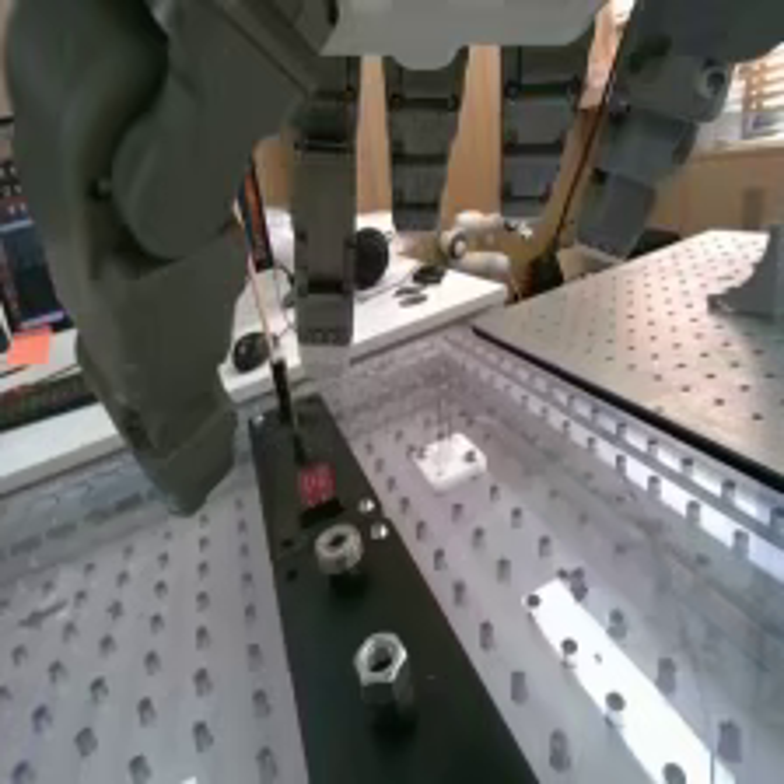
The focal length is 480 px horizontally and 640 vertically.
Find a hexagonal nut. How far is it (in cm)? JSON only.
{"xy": [383, 663], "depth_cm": 18.6}
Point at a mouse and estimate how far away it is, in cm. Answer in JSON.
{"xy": [250, 351], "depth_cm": 80.4}
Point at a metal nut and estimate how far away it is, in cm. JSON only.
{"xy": [337, 547], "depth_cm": 24.6}
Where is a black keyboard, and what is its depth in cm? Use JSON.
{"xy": [40, 400], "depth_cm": 87.3}
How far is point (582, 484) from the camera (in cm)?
27.8
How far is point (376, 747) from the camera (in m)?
0.170
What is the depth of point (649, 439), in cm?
30.0
